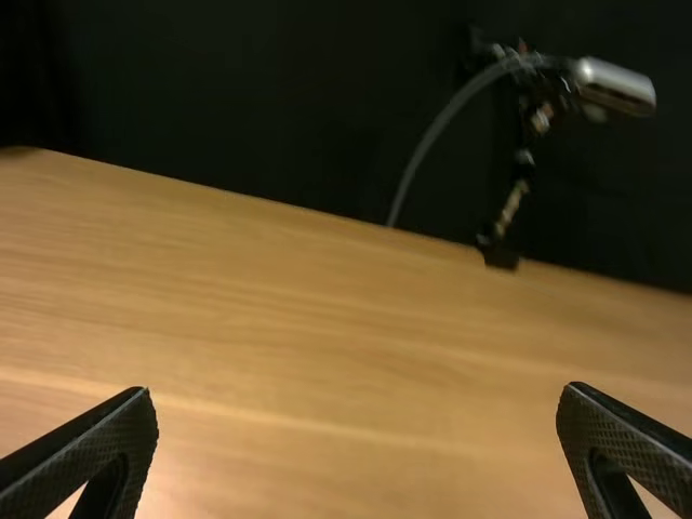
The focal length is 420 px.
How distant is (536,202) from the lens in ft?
2.362

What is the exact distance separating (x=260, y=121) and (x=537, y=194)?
46.8 cm

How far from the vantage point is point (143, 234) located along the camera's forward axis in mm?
455

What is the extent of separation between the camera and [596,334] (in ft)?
1.717

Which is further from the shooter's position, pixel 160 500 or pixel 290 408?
pixel 290 408

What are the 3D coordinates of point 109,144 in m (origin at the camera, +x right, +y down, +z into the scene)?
(-0.365, -0.172, 0.639)

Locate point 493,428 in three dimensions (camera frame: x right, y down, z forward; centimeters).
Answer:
(12.1, 14.5, 35.5)

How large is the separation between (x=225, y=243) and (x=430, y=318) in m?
0.244

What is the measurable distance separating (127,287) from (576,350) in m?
0.481

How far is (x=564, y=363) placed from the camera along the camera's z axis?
455 mm

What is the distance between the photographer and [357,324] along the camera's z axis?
1.384 ft

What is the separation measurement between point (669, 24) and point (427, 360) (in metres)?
0.583

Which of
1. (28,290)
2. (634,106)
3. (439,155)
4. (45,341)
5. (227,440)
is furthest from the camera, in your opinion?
(439,155)

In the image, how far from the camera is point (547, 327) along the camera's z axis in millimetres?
508

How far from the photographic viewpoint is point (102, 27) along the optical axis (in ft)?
1.828

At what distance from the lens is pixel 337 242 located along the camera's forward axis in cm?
54.6

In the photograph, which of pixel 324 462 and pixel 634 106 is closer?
pixel 324 462

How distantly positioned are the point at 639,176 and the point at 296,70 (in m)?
0.576

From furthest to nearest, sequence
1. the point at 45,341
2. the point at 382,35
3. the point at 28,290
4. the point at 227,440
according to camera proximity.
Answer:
the point at 382,35 → the point at 28,290 → the point at 45,341 → the point at 227,440

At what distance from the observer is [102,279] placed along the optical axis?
38.3 centimetres

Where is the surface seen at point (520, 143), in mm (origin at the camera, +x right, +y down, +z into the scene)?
(245, -164, 604)

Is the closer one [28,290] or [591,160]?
[28,290]
